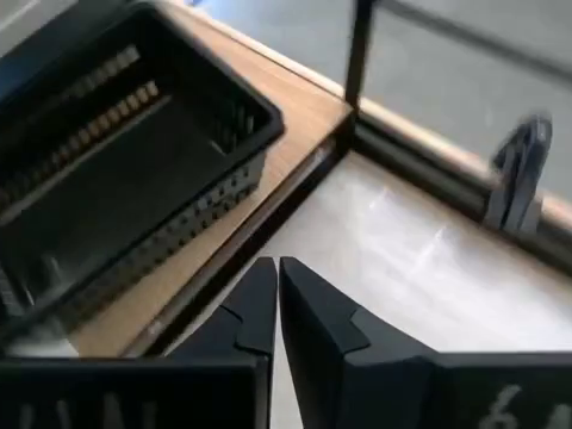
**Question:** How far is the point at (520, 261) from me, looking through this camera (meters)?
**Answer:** 0.239 meters

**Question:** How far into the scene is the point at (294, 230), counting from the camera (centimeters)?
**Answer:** 25.9 centimeters

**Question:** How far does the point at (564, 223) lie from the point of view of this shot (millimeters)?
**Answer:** 235 millimeters

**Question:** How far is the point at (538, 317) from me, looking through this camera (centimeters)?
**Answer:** 22.5 centimeters

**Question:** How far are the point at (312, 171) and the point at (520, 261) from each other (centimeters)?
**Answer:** 13.5 centimeters

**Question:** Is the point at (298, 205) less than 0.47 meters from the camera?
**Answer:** yep

